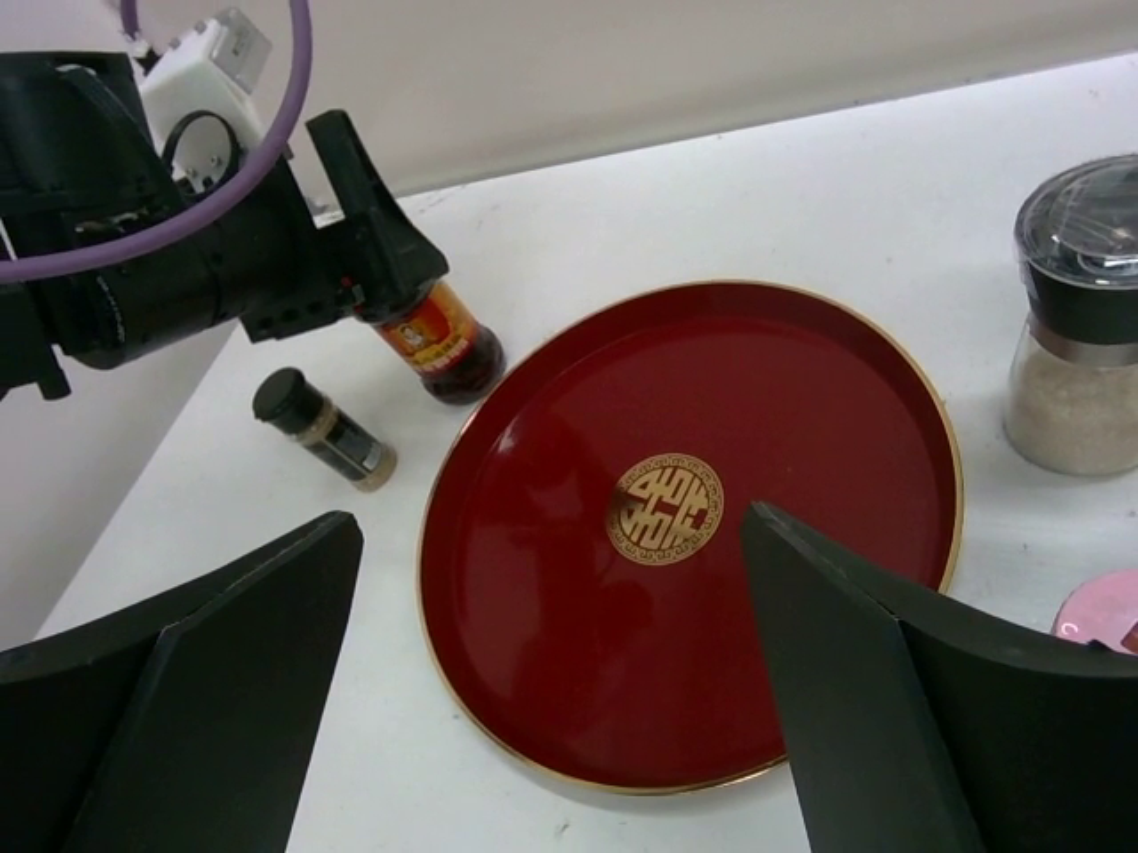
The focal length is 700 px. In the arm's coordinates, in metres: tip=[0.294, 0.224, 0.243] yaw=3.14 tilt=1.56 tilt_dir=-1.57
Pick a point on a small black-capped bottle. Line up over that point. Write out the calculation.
Small black-capped bottle: at (287, 400)
Spot straight below the gripper: (781, 763)
Offset right in the picture ≈ -0.243 m
Offset up in the picture ≈ 0.219 m
Picture right, in the arm's axes = (cos(yaw), sin(yaw)) = (cos(3.14), sin(3.14)) = (-1.000, 0.002)
Picture up, in the arm's axes = (-sin(yaw), cos(yaw)) = (-0.002, -1.000)
Move = offset right × picture right + offset up × picture up = -0.243 × (-1.000, 0.002) + 0.219 × (-0.002, -1.000) = (0.243, -0.219) m
New position = tip + move = (0.294, 0.224) + (0.243, -0.219) = (0.537, 0.005) m
Distance to move = √(0.243² + (-0.219)²) = 0.327 m
Lined up already (within 0.02 m)? 0.327 ≥ 0.02, so no
